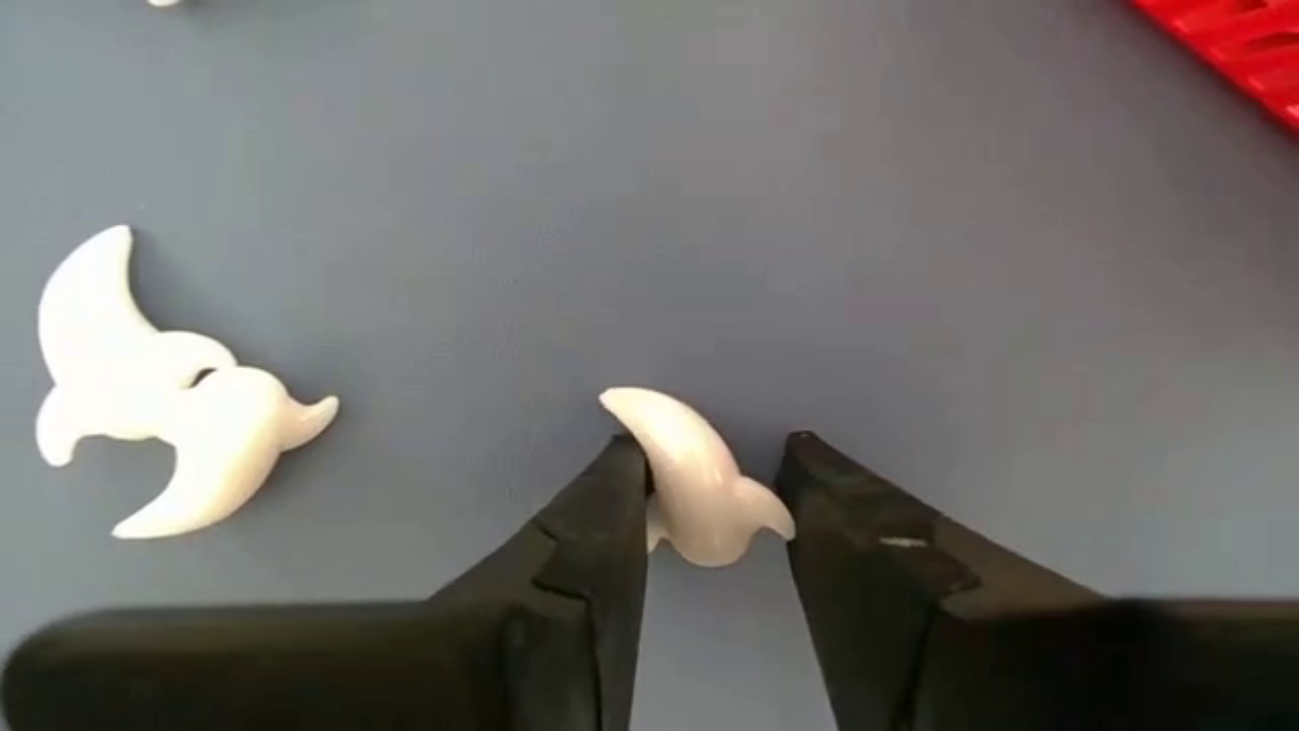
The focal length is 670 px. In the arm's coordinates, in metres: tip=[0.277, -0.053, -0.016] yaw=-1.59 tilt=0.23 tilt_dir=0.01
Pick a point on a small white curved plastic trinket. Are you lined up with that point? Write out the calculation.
Small white curved plastic trinket: at (711, 506)
Going straight down, the gripper lands at: (710, 479)
Error right in the picture ≈ -0.001 m
Error up in the picture ≈ 0.000 m
Picture right, in the arm's axes = (cos(yaw), sin(yaw)) = (cos(-1.59), sin(-1.59)) = (-0.019, -1.000)
Picture up, in the arm's axes = (-sin(yaw), cos(yaw)) = (1.000, -0.019)
Move = error right · picture right + error up · picture up = -0.001 · (-0.019, -1.000) + 0.000 · (1.000, -0.019) = (0.000, 0.001) m
Target = tip + move = (0.277, -0.053) + (0.000, 0.001) = (0.277, -0.052) m
Distance to move = √(0.000² + 0.001²) = 0.001 m
Lined up (within 0.02 m)? 0.001 < 0.02, so yes
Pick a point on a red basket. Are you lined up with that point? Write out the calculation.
Red basket: at (1251, 59)
Going straight down, the gripper lands at: (710, 479)
Error right in the picture ≈ 0.077 m
Error up in the picture ≈ 0.064 m
Picture right, in the arm's axes = (cos(yaw), sin(yaw)) = (cos(-1.59), sin(-1.59)) = (-0.019, -1.000)
Picture up, in the arm's axes = (-sin(yaw), cos(yaw)) = (1.000, -0.019)
Move = error right · picture right + error up · picture up = 0.077 · (-0.019, -1.000) + 0.064 · (1.000, -0.019) = (0.063, -0.078) m
Target = tip + move = (0.277, -0.053) + (0.063, -0.078) = (0.340, -0.131) m
Distance to move = √(0.063² + (-0.078)²) = 0.100 m
Lined up (within 0.02 m)? 0.100 ≥ 0.02, so no
